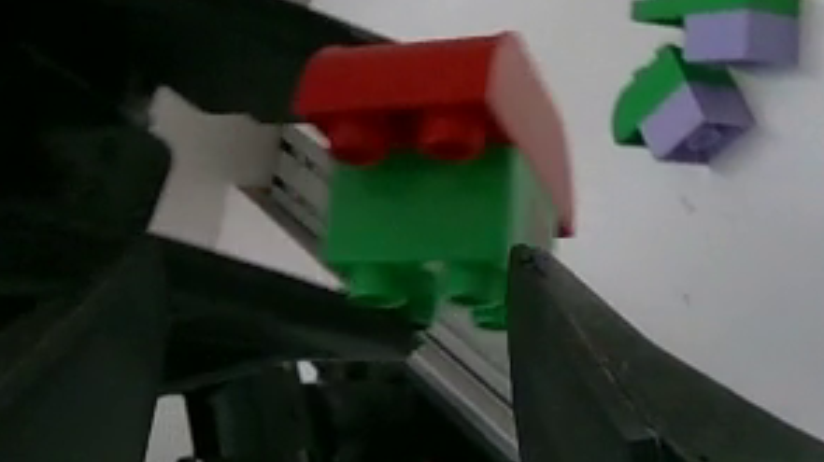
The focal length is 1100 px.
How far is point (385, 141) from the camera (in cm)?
17.5
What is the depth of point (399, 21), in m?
0.703
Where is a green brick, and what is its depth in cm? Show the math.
Position in the image: (421, 233)
Edge pixels: (326, 238), (550, 238)
Apparent size = 550 - 326 = 224 px
Actual size ≈ 3.7 cm
Distance = focal length · actual size / apparent size = 1100 · 3.7 / 224 = 18.2 cm
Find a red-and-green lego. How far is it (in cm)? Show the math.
Position in the image: (441, 130)
Edge pixels: (424, 43), (446, 300)
Apparent size = √((446 - 424)² + (300 - 43)²) = 258 px
Actual size ≈ 4.1 cm
Distance = focal length · actual size / apparent size = 1100 · 4.1 / 258 = 17.5 cm
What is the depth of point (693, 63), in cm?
45.9
